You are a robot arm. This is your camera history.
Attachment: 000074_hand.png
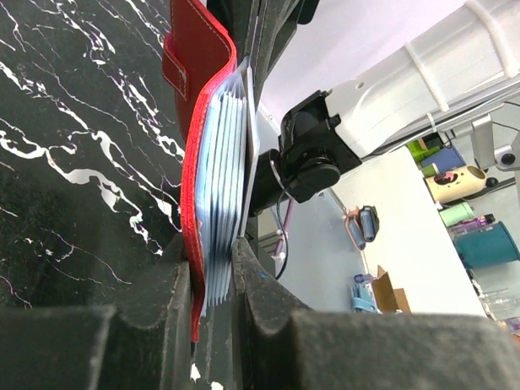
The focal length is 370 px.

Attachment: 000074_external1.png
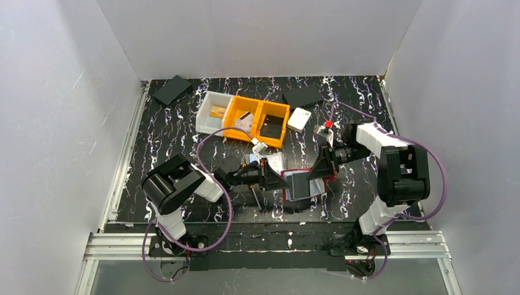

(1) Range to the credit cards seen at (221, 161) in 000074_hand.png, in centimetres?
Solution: 12.2 cm
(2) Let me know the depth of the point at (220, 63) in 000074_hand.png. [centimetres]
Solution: 16.2 cm
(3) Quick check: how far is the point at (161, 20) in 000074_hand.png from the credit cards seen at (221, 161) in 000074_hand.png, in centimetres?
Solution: 41.8 cm
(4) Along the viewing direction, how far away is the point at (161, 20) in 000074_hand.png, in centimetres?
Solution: 46.1 cm
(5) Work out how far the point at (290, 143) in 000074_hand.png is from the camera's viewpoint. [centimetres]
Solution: 39.0 cm
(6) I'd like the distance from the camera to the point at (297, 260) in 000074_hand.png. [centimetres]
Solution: 54.3 cm
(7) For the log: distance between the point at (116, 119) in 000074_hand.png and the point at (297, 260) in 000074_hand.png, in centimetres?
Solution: 33.7 cm
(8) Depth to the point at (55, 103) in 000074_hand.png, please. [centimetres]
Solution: 25.0 cm
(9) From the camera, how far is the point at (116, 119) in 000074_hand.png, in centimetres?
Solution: 30.6 cm
